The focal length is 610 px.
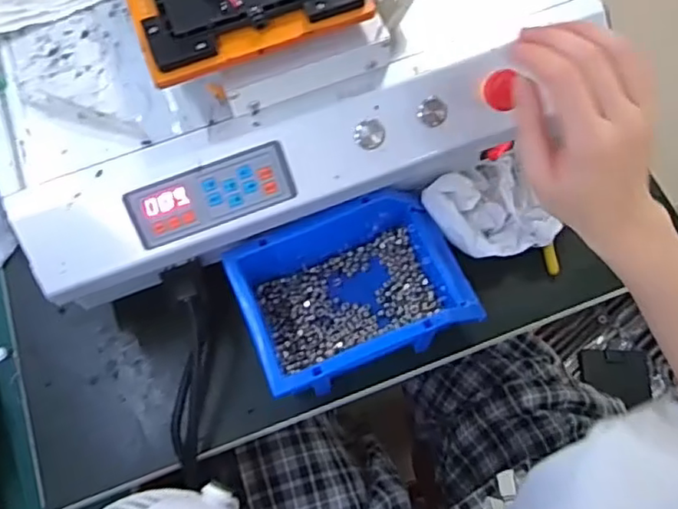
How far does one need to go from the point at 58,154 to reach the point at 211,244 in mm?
123

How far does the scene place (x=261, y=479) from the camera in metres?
0.59

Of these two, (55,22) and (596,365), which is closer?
(55,22)

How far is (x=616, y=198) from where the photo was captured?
0.38 meters

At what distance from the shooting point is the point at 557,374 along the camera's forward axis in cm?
71.2

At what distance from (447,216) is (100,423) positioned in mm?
344

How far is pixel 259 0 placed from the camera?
39.9 centimetres

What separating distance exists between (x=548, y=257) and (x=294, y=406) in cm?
26.0

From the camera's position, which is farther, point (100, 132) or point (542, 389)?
point (542, 389)

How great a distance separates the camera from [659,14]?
6.119 feet

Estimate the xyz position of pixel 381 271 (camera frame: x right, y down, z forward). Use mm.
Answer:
(38, 15, 544)

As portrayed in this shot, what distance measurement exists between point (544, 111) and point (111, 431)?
1.382 ft

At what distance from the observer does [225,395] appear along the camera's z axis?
0.51m

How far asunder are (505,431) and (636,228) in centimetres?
35.4

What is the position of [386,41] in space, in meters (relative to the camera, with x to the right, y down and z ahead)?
(0.033, -0.148, 0.422)

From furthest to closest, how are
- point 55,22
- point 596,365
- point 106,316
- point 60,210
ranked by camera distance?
point 596,365, point 106,316, point 55,22, point 60,210

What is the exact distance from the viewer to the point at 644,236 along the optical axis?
1.308 ft

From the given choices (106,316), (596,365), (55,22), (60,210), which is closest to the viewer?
(60,210)

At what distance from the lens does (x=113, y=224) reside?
42.6cm

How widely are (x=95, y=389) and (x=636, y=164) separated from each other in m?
0.45

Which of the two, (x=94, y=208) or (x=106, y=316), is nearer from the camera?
(x=94, y=208)

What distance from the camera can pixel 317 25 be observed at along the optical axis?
1.321 ft

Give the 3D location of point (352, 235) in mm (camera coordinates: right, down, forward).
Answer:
(12, -17, 560)
